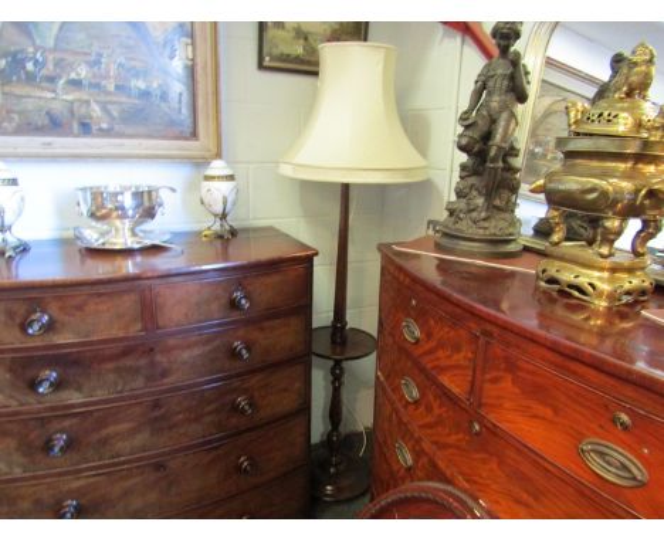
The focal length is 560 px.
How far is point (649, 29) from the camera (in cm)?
136.4
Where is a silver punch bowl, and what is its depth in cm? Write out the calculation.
Pixel: (121, 207)
Edges: (78, 207), (162, 206)
Size in pixels = sqrt((162 - 78)^2 + (207 - 206)^2) = 84 px
True size: about 24.9 cm
Distance from the camera = focal length * true size / size in pixels = 560 * 24.9 / 84 = 166.0 cm
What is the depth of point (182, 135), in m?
1.928
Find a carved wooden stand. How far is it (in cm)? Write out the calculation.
Pixel: (341, 349)
Edges: (338, 500), (344, 185)
Size in pixels = sqrt((344 - 338)^2 + (500 - 185)^2) = 315 px
True size: about 122.4 cm
Distance from the camera = focal length * true size / size in pixels = 560 * 122.4 / 315 = 217.6 cm
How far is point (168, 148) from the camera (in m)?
1.914
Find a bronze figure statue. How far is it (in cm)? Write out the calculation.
Pixel: (490, 156)
Edges: (476, 250), (507, 23)
Size in pixels = sqrt((507 - 476)^2 + (250 - 23)^2) = 229 px
True size: about 61.9 cm
Distance from the camera = focal length * true size / size in pixels = 560 * 61.9 / 229 = 151.4 cm
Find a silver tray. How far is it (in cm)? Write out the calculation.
Pixel: (118, 244)
Edges: (74, 236), (168, 239)
Size in pixels = sqrt((168 - 74)^2 + (239 - 236)^2) = 94 px
True size: about 28.7 cm
Distance from the camera = focal length * true size / size in pixels = 560 * 28.7 / 94 = 171.0 cm
